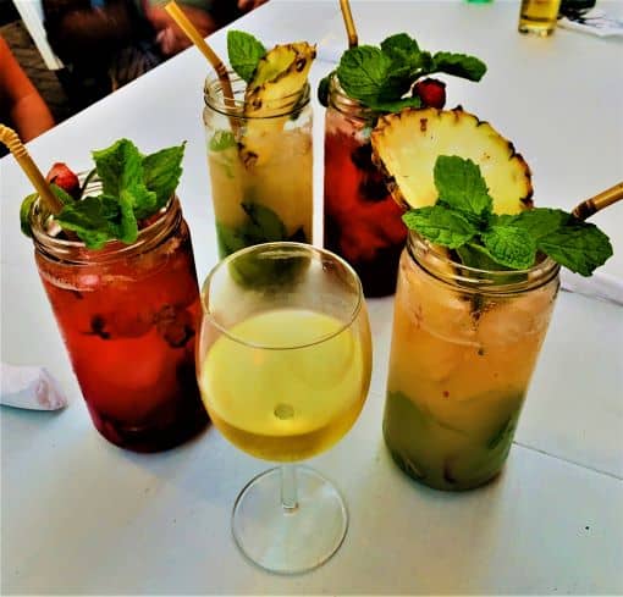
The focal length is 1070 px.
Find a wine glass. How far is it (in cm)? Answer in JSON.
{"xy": [285, 391], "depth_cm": 49.0}
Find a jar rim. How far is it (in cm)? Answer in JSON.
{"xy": [478, 275], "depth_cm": 47.5}
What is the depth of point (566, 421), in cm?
59.0
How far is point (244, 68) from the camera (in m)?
0.60
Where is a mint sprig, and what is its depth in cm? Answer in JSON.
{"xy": [503, 232], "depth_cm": 47.2}
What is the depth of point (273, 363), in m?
0.47
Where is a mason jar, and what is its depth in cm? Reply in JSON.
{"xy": [127, 327], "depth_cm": 52.4}
